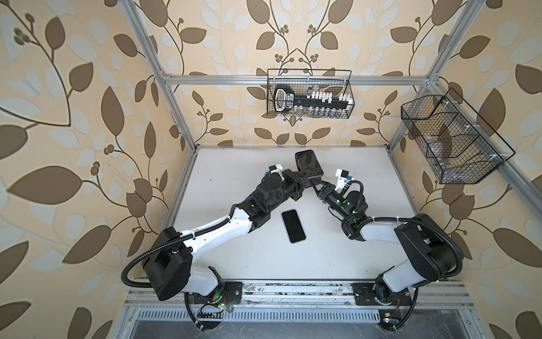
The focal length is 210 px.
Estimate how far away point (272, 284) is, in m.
0.78
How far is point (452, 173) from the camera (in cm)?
64.5
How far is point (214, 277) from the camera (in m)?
0.65
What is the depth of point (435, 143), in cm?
70.5
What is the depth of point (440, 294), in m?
0.76
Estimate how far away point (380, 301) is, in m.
0.72
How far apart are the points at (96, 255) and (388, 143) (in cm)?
141.4
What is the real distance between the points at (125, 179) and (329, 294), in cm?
84.3
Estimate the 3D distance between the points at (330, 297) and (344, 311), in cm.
6.0
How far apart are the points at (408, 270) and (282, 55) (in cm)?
87.0
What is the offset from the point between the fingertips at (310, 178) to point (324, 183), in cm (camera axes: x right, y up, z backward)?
4.7, -1.5, 3.9
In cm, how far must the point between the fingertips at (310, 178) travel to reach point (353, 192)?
19.1
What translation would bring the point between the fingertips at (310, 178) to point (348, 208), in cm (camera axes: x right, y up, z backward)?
10.3, -9.0, 14.5
